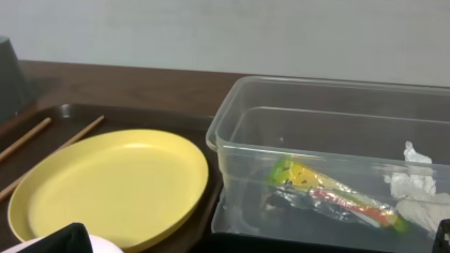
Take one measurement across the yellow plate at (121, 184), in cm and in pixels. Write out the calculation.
Real span ≈ 17.9 cm
Edges: (25, 177), (198, 198)
Span in the image = √((198 − 25)² + (198 − 177)²) = 174 px
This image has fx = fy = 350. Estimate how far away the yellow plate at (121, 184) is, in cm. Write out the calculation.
Depth = focal length × real span ÷ span in the image = 350 × 17.9 ÷ 174 = 36.0 cm
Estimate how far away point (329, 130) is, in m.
0.364
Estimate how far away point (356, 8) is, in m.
0.537
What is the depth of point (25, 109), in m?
0.523
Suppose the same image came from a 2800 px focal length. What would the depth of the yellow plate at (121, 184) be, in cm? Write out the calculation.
Depth = focal length × real span ÷ span in the image = 2800 × 17.9 ÷ 174 = 288.0 cm
